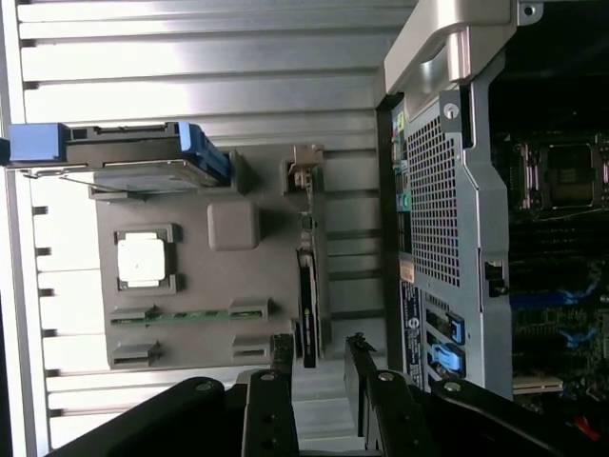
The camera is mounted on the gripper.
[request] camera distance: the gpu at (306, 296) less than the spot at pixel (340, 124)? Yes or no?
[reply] Yes.
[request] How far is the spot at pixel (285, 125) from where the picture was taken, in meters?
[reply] That's 0.364 meters.
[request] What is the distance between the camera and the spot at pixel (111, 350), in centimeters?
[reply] About 35.7 centimeters from the camera.
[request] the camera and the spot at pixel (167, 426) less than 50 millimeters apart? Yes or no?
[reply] No.
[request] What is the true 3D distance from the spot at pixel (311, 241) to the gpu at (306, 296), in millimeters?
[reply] Roughly 42 millimeters in a straight line.
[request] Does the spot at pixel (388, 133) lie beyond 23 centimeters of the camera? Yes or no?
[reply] Yes.
